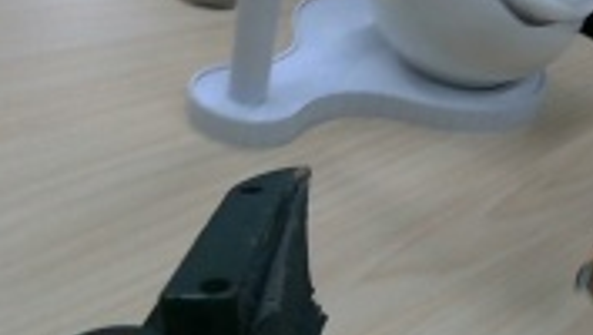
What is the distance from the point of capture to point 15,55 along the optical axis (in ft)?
1.310

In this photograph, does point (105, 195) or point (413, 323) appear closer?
point (413, 323)

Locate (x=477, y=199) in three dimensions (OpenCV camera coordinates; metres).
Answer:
(0.091, 0.016, 0.356)

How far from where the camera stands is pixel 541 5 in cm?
36.5

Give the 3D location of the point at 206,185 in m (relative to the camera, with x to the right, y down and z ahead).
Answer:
(-0.039, 0.008, 0.334)

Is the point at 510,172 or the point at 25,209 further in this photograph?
the point at 510,172

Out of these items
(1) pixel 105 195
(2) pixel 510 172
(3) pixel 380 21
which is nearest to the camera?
(1) pixel 105 195

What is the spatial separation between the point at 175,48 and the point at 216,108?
91 millimetres

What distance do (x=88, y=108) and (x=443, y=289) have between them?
0.192 meters

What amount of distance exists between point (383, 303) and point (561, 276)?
0.089m

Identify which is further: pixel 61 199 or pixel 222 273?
pixel 61 199

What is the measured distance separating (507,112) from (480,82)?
25 millimetres

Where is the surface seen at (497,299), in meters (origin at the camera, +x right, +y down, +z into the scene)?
(0.085, 0.056, 0.297)

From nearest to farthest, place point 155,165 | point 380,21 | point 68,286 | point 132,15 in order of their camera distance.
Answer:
point 68,286
point 155,165
point 380,21
point 132,15

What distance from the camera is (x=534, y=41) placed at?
0.380 metres

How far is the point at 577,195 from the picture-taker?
37.1cm

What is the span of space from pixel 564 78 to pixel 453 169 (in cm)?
16.9

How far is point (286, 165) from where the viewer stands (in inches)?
13.97

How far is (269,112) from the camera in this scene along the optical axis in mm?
366

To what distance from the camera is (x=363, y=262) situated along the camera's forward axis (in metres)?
0.306

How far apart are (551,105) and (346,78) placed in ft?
0.468

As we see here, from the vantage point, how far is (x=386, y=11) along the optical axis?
0.401 meters

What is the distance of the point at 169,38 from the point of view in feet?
1.459
